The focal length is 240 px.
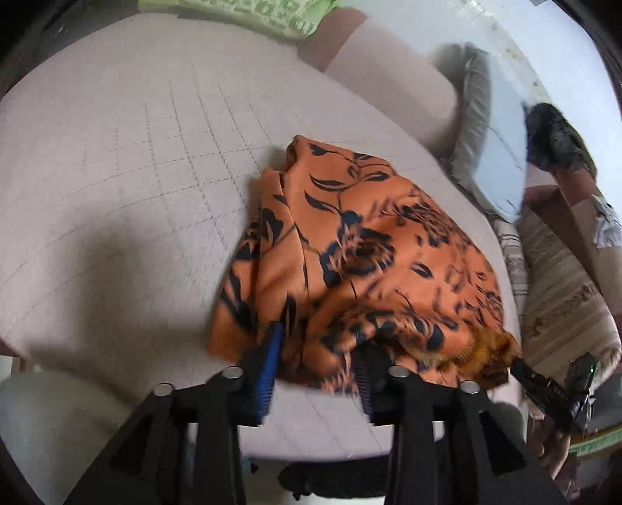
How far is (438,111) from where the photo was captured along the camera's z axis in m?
0.521

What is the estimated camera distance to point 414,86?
49.0 cm

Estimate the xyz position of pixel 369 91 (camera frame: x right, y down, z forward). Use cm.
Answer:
(14.9, -42.9, 50.2)

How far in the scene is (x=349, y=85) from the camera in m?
0.495

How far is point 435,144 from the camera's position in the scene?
573 millimetres

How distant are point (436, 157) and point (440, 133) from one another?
0.080 metres

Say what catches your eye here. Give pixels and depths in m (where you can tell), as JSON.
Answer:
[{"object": "pink bolster", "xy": [388, 89], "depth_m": 0.496}, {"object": "grey-blue pillow", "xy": [494, 155], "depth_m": 0.478}, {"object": "green patterned pillow", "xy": [248, 15]}, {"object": "pale pink quilted bed", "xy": [136, 175]}, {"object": "striped beige cushion", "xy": [563, 291]}]

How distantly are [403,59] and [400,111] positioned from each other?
0.561 feet

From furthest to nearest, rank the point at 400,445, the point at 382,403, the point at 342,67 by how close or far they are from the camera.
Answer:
the point at 342,67 > the point at 382,403 > the point at 400,445

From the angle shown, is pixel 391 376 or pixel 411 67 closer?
pixel 391 376

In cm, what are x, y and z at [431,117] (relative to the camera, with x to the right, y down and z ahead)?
(33.5, -39.2, 53.0)

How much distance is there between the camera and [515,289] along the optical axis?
552mm

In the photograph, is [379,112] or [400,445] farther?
[379,112]

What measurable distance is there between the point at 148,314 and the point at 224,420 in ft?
0.456

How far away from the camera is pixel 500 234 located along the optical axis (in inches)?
23.48

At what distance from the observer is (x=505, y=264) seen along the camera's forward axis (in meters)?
0.597

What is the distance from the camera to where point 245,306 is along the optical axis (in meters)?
0.161

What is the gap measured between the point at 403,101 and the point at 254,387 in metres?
0.691
